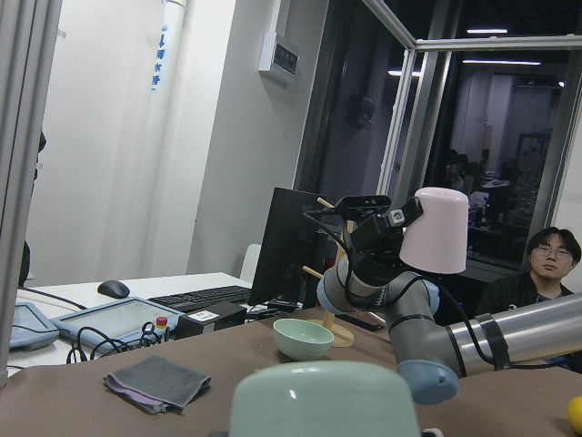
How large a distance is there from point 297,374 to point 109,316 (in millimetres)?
1117

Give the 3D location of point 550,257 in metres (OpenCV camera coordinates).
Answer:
(1.128, 0.157, 1.837)

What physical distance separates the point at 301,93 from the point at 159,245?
4.834 ft

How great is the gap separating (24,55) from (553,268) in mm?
2005

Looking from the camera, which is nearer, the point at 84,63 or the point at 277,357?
the point at 277,357

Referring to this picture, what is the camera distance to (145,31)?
8.294 ft

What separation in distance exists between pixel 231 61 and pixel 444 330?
7.309ft

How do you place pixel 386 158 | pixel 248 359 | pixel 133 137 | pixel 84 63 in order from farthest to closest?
pixel 133 137 → pixel 84 63 → pixel 386 158 → pixel 248 359

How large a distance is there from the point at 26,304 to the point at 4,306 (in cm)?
58.9

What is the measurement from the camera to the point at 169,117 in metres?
2.612

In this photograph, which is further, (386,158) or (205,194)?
(205,194)

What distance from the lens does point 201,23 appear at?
2.491 m

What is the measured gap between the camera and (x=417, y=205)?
0.472 metres

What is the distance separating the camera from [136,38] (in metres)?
2.518

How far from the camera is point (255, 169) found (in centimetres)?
287.7

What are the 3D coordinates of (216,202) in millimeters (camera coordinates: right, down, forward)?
(-468, -116, 2654)

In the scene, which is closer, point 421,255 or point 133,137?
point 421,255

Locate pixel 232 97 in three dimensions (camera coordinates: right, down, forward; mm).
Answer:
(-356, -741, 2548)

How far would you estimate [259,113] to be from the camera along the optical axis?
2.774 metres

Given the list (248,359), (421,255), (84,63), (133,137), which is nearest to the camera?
(421,255)

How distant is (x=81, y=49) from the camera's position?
2.293 m

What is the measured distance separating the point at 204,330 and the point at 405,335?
2.082ft

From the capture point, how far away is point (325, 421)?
142 mm
